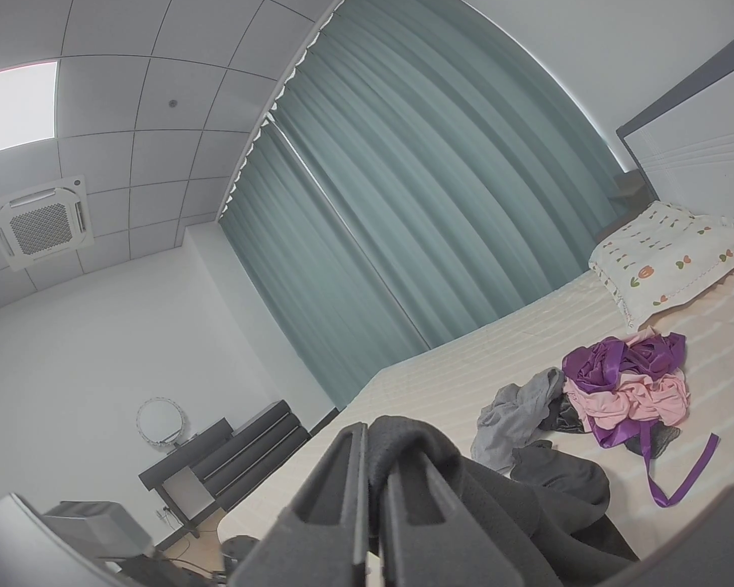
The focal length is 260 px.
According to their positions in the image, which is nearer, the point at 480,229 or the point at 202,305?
the point at 480,229

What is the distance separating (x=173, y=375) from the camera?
91.37 inches

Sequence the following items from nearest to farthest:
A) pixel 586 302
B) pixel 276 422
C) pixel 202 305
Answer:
pixel 586 302 < pixel 276 422 < pixel 202 305

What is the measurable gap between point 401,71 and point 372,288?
160.3 centimetres

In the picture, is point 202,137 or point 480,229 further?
point 202,137

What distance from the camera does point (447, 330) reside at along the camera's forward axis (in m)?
1.857

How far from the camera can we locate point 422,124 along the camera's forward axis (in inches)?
57.56

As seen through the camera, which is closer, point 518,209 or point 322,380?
point 518,209

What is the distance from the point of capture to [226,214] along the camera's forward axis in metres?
2.987

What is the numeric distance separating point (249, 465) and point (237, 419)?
1.860ft

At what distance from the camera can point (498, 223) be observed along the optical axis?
143.3 cm

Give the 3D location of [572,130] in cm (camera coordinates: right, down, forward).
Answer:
(111.8, -88.0, 103.5)

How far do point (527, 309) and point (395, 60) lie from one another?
1.754m

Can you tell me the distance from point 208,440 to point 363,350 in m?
1.730

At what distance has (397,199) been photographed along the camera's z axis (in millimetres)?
1734

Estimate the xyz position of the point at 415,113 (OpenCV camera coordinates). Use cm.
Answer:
(31.0, -115.5, 145.7)

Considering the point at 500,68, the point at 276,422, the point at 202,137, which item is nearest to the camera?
the point at 500,68

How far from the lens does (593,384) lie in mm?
384

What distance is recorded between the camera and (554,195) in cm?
121.0

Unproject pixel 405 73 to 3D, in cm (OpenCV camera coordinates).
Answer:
(25.3, -144.3, 137.8)

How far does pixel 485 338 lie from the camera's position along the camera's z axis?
121.4 cm

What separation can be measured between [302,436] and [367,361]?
1.200m

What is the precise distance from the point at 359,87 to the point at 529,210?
143.9cm
